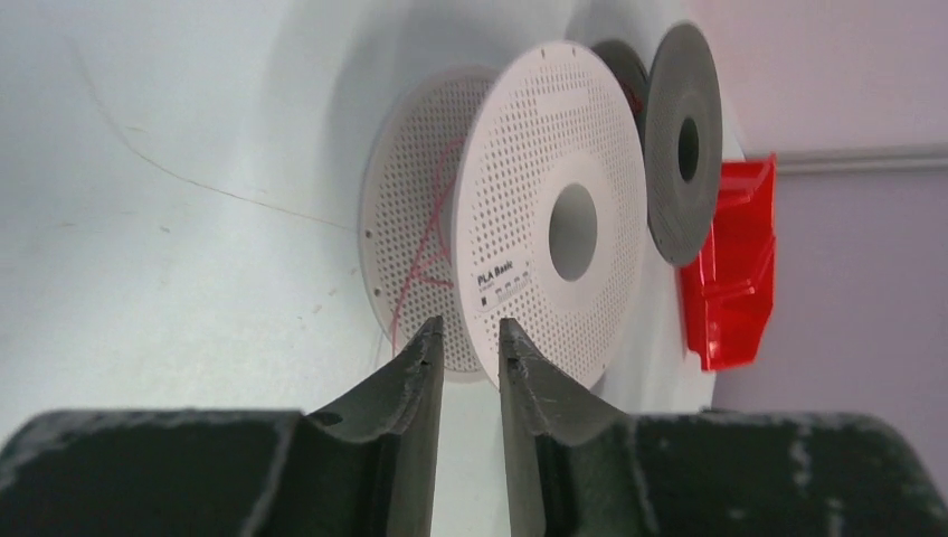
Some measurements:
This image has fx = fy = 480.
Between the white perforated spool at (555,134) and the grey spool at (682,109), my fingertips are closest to the white perforated spool.
